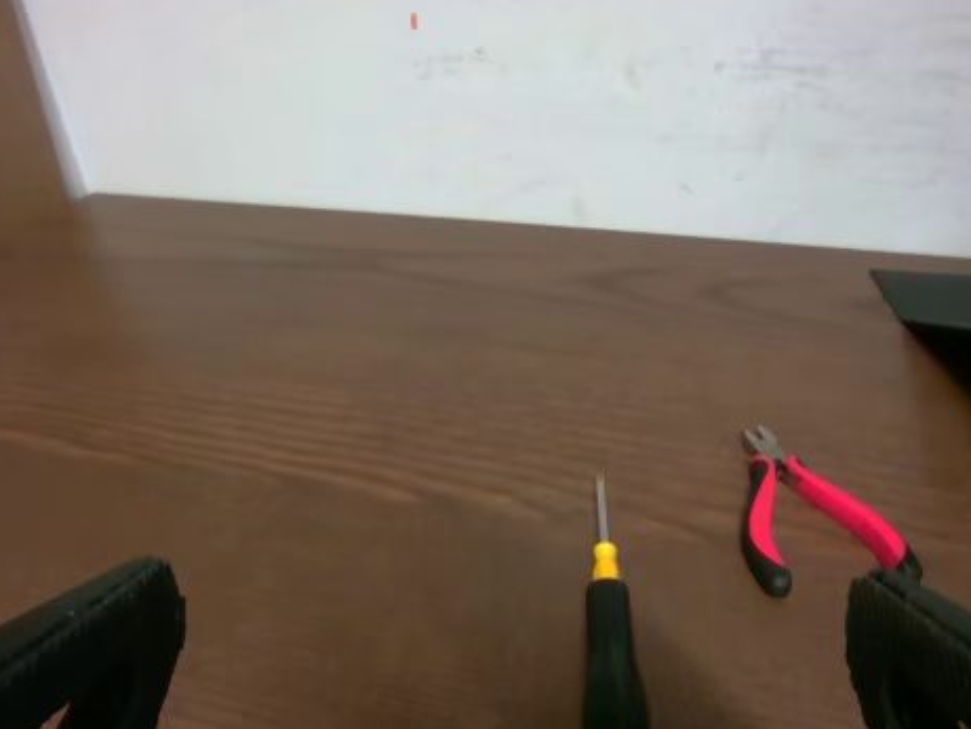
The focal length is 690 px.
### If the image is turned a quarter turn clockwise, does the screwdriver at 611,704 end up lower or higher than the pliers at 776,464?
Higher

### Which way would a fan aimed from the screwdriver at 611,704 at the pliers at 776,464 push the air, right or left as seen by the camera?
Right

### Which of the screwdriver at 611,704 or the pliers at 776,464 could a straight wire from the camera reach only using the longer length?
The pliers

